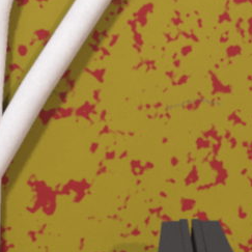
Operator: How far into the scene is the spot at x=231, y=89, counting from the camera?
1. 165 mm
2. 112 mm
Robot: 2
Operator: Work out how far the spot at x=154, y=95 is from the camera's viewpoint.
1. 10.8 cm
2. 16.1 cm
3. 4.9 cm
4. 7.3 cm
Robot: 1
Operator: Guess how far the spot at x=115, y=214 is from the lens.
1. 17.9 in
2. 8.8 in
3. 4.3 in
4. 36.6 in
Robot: 3
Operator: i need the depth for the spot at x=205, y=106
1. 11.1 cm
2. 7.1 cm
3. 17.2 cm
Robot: 1
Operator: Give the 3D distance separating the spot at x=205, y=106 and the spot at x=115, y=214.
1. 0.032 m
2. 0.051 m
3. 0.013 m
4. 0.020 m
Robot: 1
